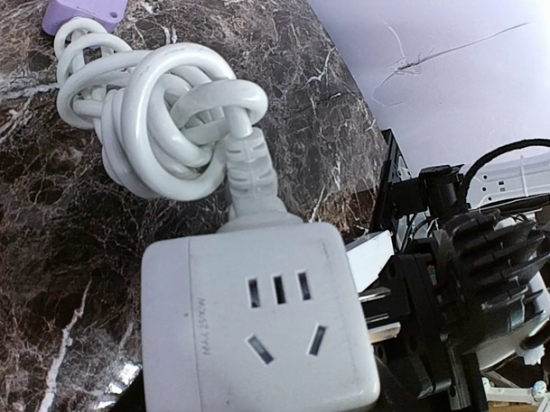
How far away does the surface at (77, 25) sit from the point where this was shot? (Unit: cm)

12.9 cm

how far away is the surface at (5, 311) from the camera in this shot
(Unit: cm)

10.6 cm

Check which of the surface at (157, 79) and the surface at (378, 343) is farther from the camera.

the surface at (378, 343)

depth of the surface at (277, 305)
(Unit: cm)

7.4 cm

